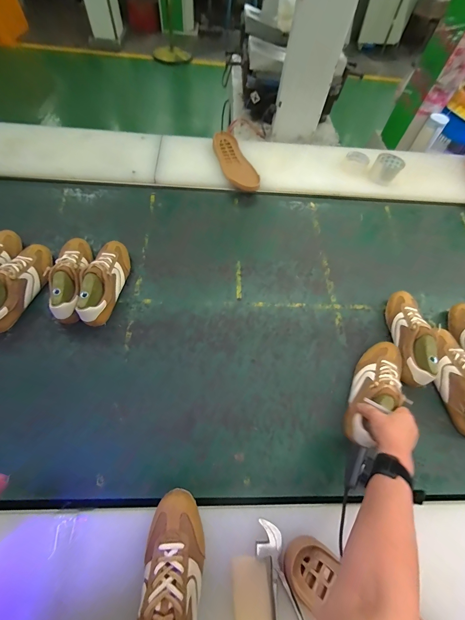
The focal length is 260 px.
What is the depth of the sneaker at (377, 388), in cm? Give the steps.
Opposite edges: (389, 342), (364, 447)
Actual span across the view ≈ 23.1 cm
Span in pixels = √((389 - 364)² + (447 - 342)²) = 108 px
Distance from the camera = focal length × actual span / span in pixels = 260 × 23.1 / 108 = 55.6 cm
